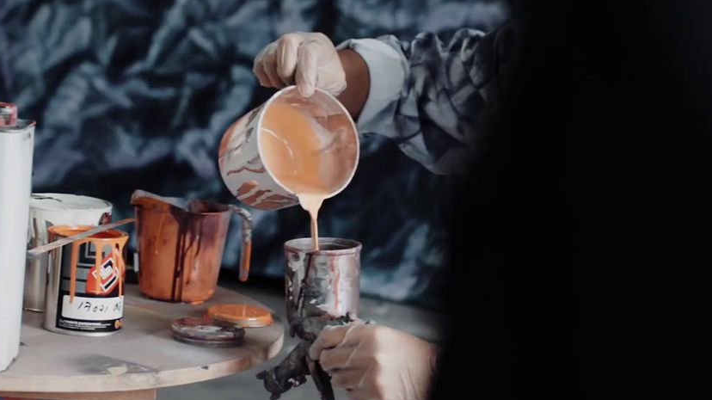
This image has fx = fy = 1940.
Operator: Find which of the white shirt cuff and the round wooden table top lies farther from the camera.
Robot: the white shirt cuff
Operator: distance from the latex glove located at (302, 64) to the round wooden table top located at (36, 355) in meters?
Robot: roughly 0.45 m
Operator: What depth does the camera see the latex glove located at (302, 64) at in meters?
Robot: roughly 2.16 m
